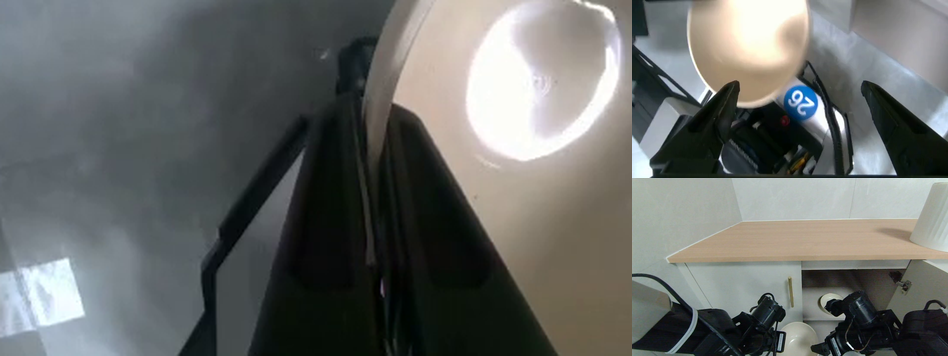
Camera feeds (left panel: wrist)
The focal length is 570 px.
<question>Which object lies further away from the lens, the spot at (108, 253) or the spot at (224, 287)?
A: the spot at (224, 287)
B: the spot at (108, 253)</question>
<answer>B: the spot at (108, 253)</answer>
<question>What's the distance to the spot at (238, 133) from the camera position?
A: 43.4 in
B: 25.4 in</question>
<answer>B: 25.4 in</answer>
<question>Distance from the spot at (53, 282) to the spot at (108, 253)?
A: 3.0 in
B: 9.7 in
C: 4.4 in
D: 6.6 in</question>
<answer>A: 3.0 in</answer>
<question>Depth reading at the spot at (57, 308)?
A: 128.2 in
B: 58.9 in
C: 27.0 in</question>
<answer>C: 27.0 in</answer>
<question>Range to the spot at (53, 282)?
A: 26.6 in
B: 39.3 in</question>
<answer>A: 26.6 in</answer>
